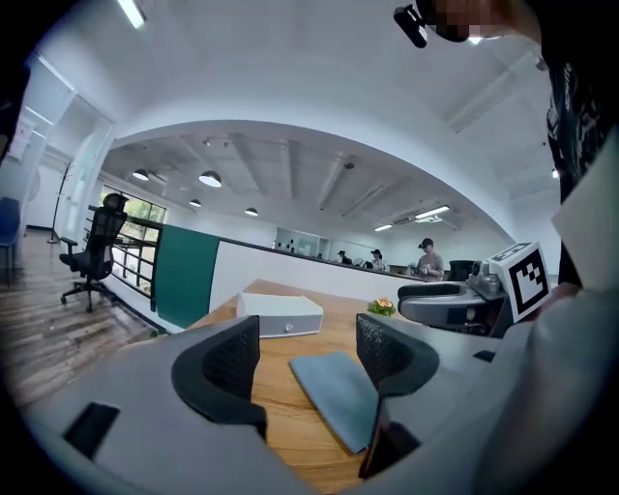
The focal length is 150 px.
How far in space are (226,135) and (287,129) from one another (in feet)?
8.920

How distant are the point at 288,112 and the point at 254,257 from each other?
1460 millimetres

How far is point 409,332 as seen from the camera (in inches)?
2.04

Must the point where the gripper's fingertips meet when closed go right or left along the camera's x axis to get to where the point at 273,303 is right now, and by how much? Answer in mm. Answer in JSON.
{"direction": "left", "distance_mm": 121}

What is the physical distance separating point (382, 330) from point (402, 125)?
2.264 metres

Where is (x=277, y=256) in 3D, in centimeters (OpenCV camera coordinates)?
(-23.4, 7.5, 104.2)

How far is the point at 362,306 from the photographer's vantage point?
2.833ft

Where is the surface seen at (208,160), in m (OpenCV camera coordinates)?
(-3.092, -2.623, 3.582)

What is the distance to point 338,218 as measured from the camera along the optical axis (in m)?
5.791

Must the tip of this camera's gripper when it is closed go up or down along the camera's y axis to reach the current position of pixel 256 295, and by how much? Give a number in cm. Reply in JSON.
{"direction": "down", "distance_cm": 11.1}

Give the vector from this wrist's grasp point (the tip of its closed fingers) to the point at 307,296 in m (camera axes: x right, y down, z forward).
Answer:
(-0.023, 0.252, 0.754)

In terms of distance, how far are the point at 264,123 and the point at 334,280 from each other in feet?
5.267

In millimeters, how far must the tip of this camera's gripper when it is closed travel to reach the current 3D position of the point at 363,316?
35

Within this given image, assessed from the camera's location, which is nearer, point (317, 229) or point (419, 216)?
point (419, 216)

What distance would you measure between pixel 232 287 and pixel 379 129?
6.926ft

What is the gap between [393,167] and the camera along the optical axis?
4.705 feet

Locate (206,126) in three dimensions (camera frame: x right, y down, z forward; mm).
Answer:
(-1153, -1350, 1155)

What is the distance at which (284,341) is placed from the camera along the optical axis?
1.163 feet

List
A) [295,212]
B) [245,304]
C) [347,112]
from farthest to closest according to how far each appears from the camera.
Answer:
1. [295,212]
2. [347,112]
3. [245,304]

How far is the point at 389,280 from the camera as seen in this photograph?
1.114 metres

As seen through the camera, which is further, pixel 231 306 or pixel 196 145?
pixel 196 145

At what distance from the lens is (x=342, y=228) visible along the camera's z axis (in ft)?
18.927

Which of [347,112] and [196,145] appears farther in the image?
[196,145]

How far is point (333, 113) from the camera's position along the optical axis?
121.6 cm

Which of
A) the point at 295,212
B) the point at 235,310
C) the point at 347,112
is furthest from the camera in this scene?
the point at 295,212

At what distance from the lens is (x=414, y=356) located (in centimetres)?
3.8

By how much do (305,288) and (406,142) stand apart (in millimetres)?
1919
